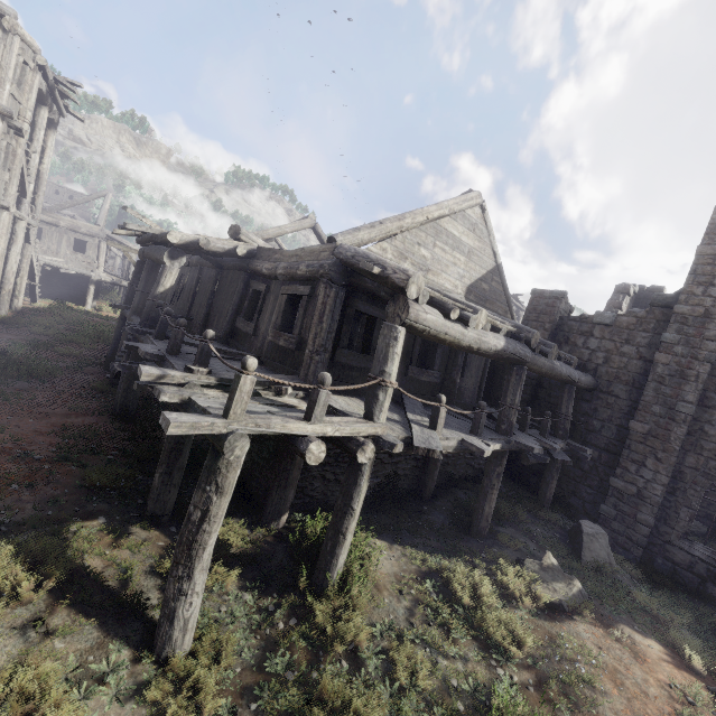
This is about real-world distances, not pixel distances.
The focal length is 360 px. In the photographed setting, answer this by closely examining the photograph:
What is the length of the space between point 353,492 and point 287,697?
8.21 ft

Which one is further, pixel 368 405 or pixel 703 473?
pixel 703 473

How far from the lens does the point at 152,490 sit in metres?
6.08

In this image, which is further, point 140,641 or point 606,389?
point 606,389

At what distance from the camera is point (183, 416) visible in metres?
4.04

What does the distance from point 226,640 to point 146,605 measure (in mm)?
1189

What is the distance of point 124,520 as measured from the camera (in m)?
5.80

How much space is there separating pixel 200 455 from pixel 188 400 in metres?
4.47

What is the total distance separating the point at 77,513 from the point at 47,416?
4477mm

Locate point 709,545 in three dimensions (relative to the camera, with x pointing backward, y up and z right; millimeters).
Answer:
(-15439, -8036, 15115)

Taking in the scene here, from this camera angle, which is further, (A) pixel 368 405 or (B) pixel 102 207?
(B) pixel 102 207

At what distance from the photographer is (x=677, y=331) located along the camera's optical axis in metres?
11.5

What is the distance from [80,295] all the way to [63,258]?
2.58 m

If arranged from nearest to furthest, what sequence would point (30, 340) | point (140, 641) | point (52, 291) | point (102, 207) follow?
1. point (140, 641)
2. point (30, 340)
3. point (52, 291)
4. point (102, 207)

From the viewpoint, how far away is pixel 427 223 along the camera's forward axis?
9.34m

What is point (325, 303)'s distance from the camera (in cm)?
733

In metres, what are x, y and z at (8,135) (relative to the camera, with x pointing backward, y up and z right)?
(-12.29, 7.66, -12.01)

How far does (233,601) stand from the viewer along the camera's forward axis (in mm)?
5402

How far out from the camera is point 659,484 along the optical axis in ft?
36.3

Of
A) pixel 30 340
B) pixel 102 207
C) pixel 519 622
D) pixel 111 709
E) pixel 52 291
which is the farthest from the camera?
pixel 102 207

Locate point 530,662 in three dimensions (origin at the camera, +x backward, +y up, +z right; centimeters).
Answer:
(-550, -467, 264)

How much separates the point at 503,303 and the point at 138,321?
38.0 feet

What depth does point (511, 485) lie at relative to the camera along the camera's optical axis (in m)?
13.4
